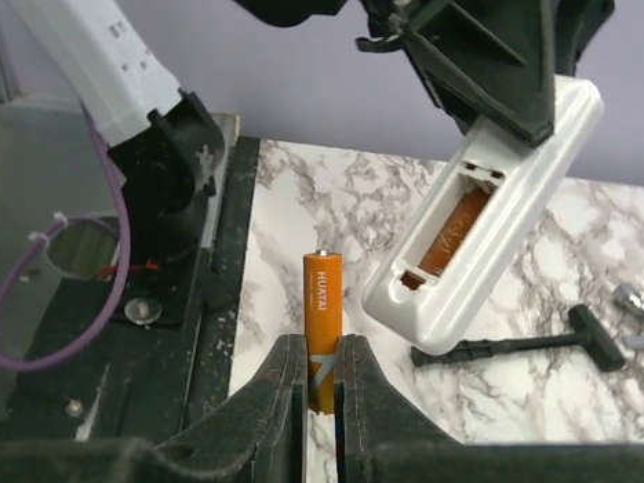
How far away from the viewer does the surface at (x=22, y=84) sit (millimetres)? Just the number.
715
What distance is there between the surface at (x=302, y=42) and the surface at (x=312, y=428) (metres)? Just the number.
0.490
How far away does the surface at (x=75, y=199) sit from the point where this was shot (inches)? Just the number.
22.7
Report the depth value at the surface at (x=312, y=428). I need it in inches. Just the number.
16.1
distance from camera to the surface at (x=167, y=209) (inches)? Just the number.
18.3
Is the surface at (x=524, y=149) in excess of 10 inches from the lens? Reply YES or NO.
NO
